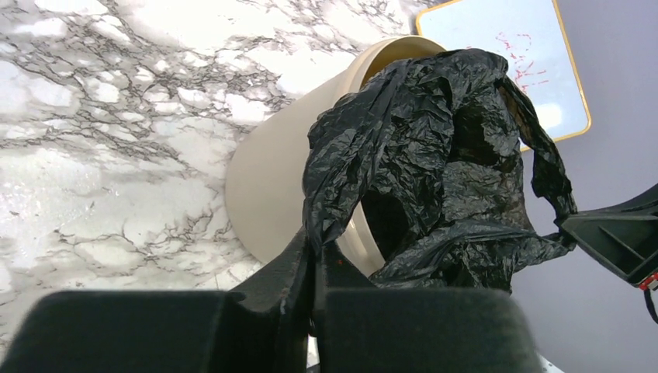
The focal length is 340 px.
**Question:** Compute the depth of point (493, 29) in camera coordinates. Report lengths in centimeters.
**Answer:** The depth is 70.3 cm.

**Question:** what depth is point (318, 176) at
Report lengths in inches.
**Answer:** Roughly 4.9 in.

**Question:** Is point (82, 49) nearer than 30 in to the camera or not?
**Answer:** yes

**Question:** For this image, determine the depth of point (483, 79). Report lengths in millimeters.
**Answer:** I'd estimate 230 mm.

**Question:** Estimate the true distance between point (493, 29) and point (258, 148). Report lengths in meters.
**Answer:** Around 0.620 m.

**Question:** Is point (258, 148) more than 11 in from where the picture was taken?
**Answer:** yes

